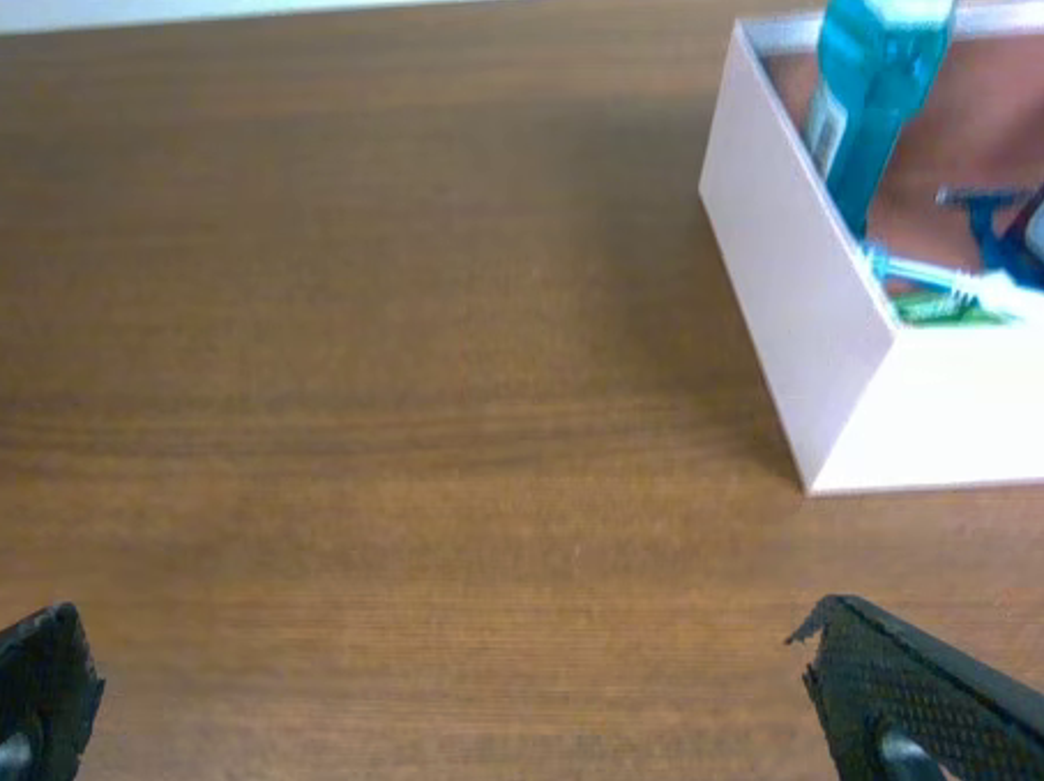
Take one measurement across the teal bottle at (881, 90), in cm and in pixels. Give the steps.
True span ≈ 3.8 cm
Edge pixels: (821, 68), (921, 105)
Span in pixels = √((921 - 821)² + (105 - 68)²) = 107 px
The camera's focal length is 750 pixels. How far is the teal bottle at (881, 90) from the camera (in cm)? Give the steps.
Distance = focal length · true span / span in pixels = 750 · 3.8 / 107 = 26.6 cm
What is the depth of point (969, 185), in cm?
38.4
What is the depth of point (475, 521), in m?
0.29
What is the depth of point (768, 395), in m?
0.32
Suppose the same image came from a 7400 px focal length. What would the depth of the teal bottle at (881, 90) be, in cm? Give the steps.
Distance = focal length · true span / span in pixels = 7400 · 3.8 / 107 = 262.8 cm
